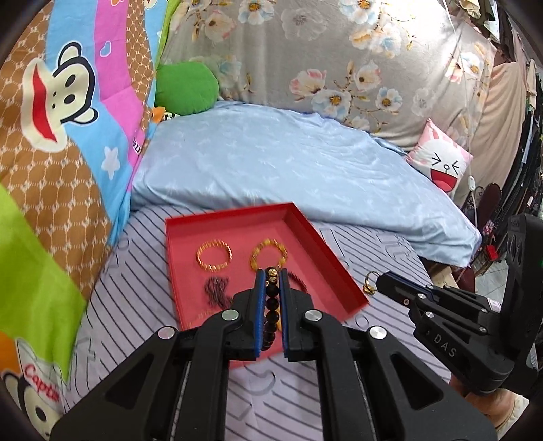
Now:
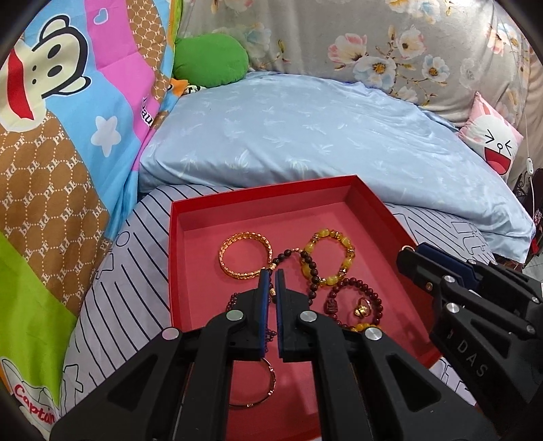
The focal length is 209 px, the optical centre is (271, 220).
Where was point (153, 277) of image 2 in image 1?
[152, 271]
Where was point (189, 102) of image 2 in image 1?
[166, 130]
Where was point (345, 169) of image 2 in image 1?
[286, 197]
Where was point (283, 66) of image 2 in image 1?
[249, 97]
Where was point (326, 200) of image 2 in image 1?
[270, 220]
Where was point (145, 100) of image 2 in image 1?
[136, 132]
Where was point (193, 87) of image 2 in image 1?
[169, 114]
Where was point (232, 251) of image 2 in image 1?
[204, 253]
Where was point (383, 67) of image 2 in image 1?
[339, 99]
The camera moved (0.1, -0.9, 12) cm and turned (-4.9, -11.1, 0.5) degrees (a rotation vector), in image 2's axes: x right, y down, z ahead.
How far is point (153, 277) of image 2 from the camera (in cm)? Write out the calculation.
In image 1: (152, 271)
Lens distortion: too large to triangulate
Estimated depth ≈ 19.7 cm
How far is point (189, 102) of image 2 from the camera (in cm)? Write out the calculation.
In image 1: (166, 130)
Lens distortion: too large to triangulate
Estimated depth ≈ 50.3 cm
